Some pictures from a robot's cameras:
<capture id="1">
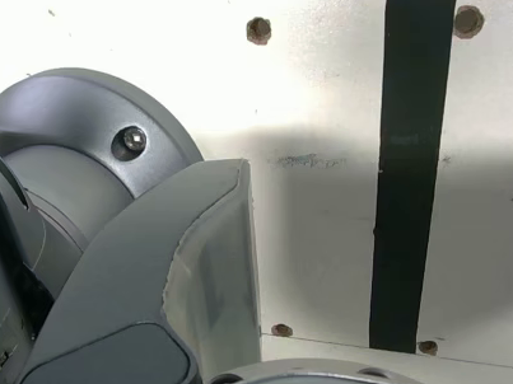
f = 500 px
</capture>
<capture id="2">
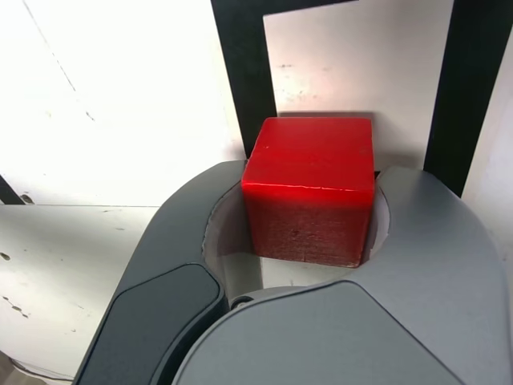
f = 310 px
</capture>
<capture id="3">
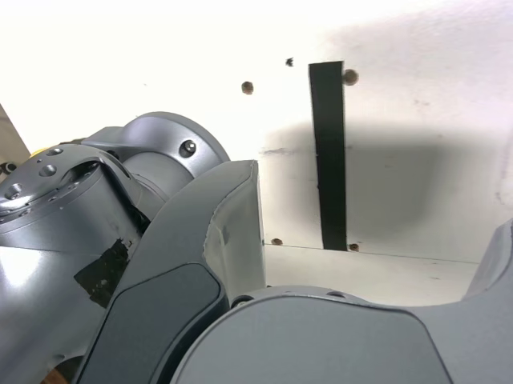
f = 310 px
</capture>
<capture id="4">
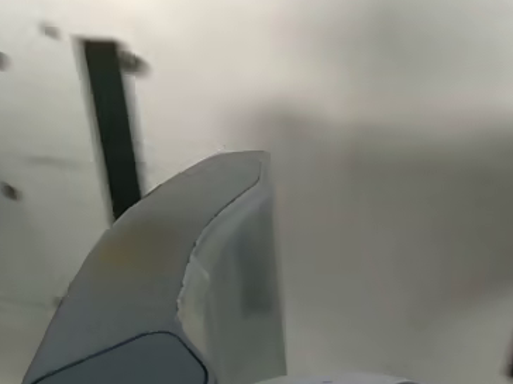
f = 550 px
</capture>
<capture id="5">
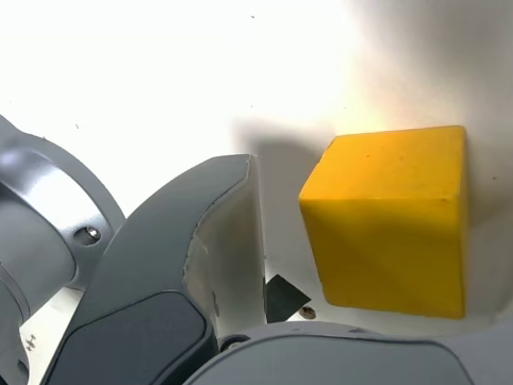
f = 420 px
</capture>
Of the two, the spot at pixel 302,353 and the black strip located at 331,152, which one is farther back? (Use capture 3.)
black strip located at 331,152
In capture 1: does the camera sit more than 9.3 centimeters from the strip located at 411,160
Yep
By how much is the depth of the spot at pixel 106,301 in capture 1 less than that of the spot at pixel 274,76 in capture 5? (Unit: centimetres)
6.2
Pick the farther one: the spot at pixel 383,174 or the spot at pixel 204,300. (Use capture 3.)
spot at pixel 383,174
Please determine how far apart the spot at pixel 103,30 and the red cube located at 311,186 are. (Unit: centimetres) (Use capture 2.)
10.7
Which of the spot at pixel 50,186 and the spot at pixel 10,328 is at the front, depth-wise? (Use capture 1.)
spot at pixel 10,328
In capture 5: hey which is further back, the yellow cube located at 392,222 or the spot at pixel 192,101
spot at pixel 192,101
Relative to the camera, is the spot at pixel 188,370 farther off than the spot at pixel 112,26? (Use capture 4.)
Nope
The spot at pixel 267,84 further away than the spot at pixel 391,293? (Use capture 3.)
Nope
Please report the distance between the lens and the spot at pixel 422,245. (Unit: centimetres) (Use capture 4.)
22.9
